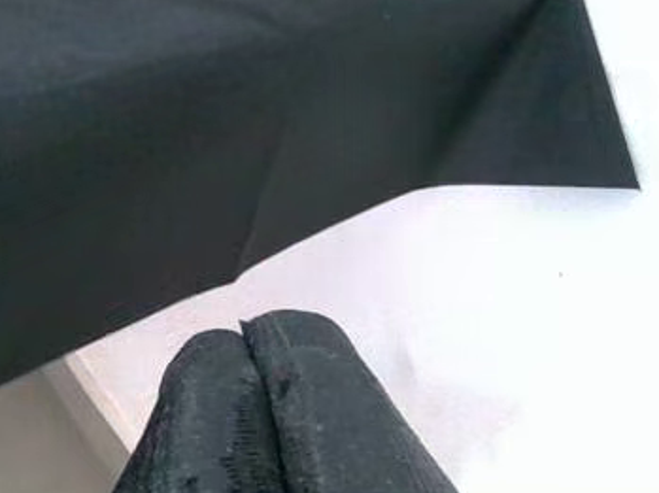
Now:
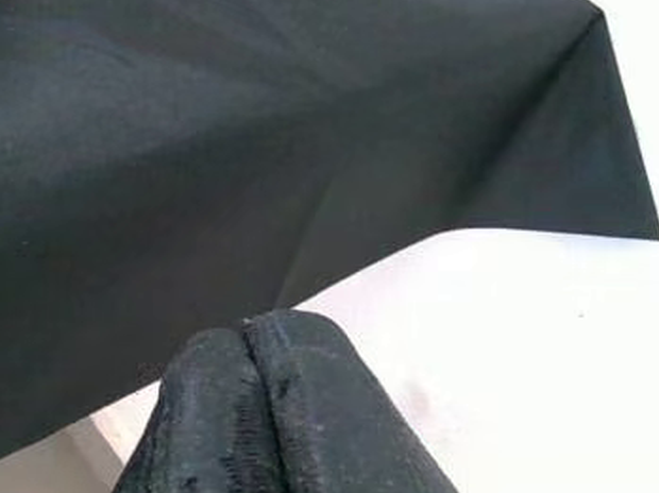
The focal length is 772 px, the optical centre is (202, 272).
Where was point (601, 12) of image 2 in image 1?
out of view
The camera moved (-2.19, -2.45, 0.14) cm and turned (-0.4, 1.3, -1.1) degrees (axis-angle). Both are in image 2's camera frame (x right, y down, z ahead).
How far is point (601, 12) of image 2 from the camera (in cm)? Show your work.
Match in image 1: out of view, so can't triangulate
Depth: about 36.4 cm
